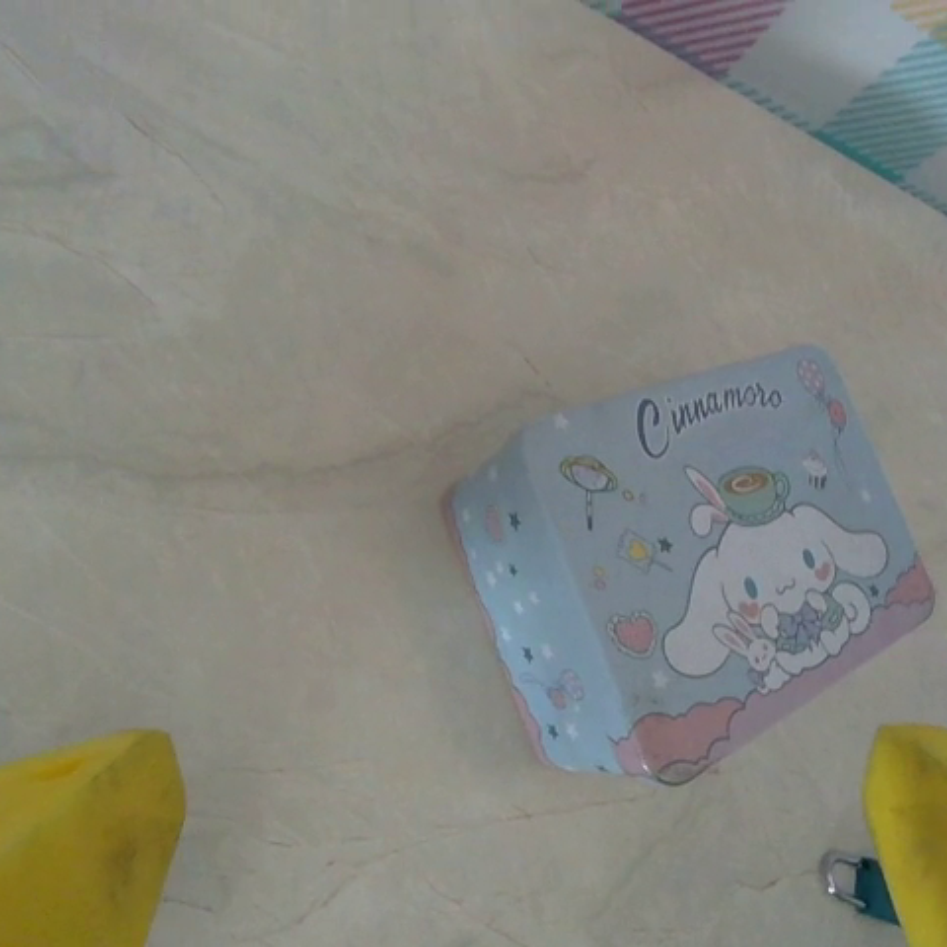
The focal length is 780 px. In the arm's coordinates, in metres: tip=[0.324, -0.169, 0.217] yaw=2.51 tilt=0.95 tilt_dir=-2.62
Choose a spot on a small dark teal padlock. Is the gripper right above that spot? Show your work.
Small dark teal padlock: pixel (871, 896)
Where the gripper would land: (223, 779)
Offset right in the image ~ 0.293 m
Offset up in the image ~ -0.051 m
Image right, in the arm's axes = (cos(yaw), sin(yaw)) = (cos(2.51), sin(2.51)) = (-0.807, 0.590)
Image up, in the arm's axes = (-sin(yaw), cos(yaw)) = (-0.590, -0.807)
Move = offset right * image right + offset up * image up = 0.293 * (-0.807, 0.590) + (-0.051) * (-0.590, -0.807) = (-0.206, 0.214) m
New position = tip + move = (0.324, -0.169) + (-0.206, 0.214) = (0.118, 0.045) m
Distance to move = sqrt((-0.206)**2 + 0.214**2) = 0.297 m
Lined up (within 0.02 m)? 0.297 >= 0.02, so no
